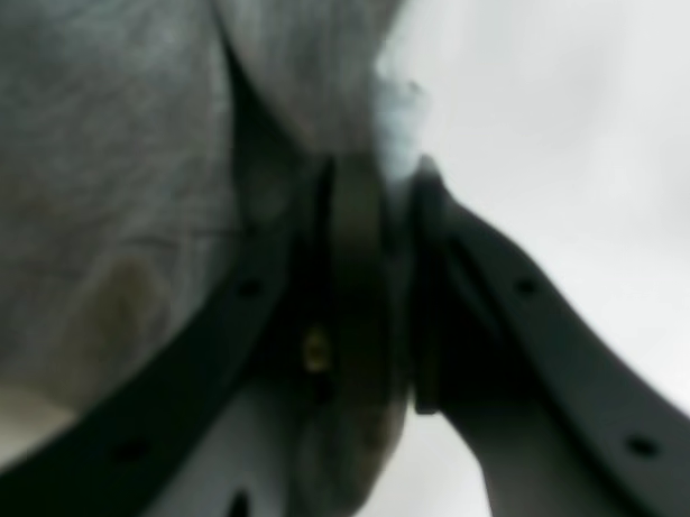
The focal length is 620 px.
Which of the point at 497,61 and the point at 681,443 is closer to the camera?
the point at 681,443

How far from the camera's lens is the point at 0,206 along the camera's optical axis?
5.20 inches

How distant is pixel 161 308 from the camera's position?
12.9cm

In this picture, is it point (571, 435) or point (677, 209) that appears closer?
point (571, 435)

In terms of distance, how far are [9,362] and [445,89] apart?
116 millimetres

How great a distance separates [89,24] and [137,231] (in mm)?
43

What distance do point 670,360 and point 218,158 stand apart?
12.9 centimetres

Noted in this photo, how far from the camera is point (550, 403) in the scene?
0.212 ft

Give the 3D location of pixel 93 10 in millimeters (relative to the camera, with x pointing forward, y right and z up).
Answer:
(125, -50, 50)

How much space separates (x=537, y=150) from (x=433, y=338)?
0.246 ft

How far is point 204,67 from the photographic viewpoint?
126mm

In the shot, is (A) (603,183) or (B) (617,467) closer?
(B) (617,467)

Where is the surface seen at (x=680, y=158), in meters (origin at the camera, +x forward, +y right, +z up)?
(0.153, 0.087, 0.026)

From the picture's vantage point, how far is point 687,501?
0.05 metres

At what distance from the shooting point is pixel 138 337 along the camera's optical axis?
0.13 meters

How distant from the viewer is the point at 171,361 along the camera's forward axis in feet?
0.24

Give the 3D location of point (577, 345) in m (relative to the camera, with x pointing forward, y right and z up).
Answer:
(0.071, 0.027, -0.010)

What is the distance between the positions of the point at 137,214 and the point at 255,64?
0.129 feet

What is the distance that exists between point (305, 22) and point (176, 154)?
0.04m

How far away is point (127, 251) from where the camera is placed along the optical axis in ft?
0.42

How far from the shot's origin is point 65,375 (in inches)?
5.35
